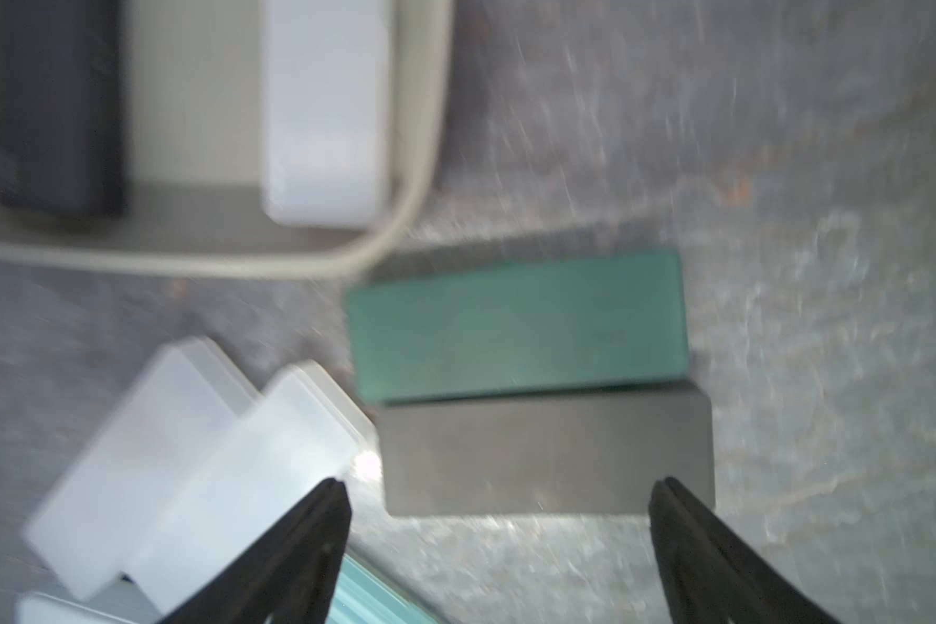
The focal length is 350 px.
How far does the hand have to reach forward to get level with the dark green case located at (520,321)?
Approximately 10.8 centimetres.
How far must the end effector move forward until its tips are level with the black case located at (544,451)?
The black case located at (544,451) is 8.1 centimetres ahead.
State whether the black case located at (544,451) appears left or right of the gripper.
Hmm, right.
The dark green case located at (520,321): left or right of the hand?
It's right for the dark green case located at (520,321).
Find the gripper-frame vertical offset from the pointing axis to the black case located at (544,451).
The up/down offset of the black case located at (544,451) from the tool axis, in gripper coordinates, is 7.1 centimetres down.
